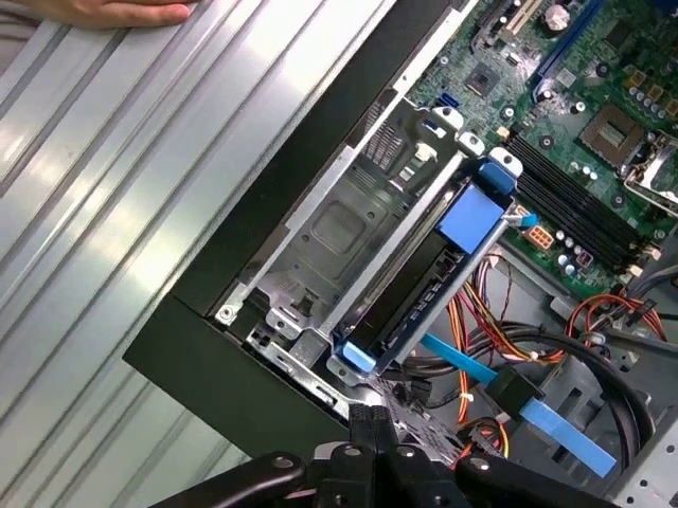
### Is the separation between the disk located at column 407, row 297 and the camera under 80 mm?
no

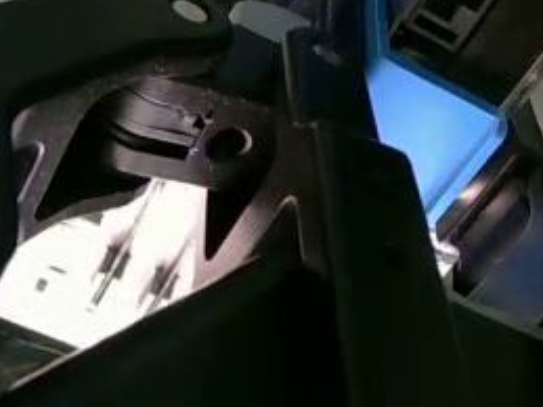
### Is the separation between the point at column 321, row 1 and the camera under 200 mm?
yes

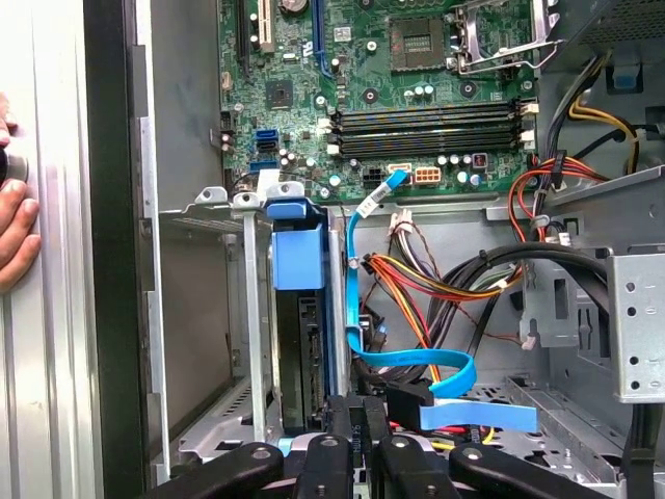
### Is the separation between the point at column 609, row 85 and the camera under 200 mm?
no

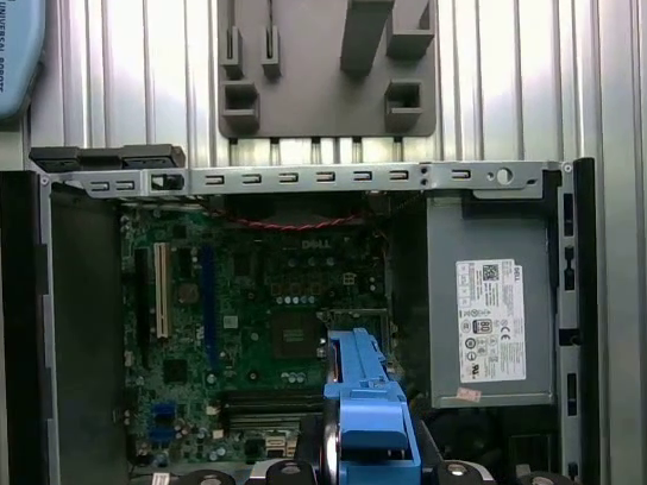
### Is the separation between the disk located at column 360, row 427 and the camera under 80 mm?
no

